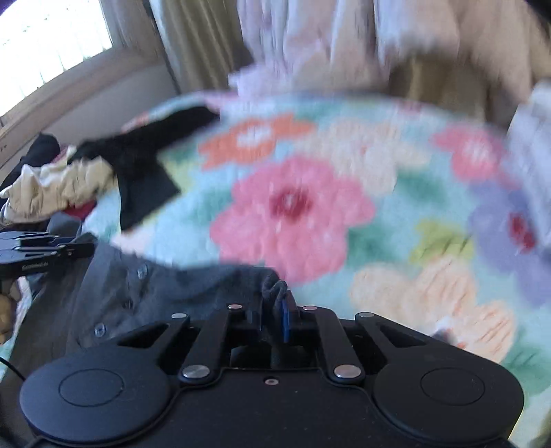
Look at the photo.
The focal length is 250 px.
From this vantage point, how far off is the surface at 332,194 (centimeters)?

About 24.9 centimeters.

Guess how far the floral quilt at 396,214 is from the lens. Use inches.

About 8.6 inches.

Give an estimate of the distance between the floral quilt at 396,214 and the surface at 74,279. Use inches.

About 12.9 inches.

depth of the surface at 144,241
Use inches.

About 10.6 inches.

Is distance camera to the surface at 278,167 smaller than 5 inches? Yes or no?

No.

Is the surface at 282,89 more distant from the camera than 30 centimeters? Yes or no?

Yes.

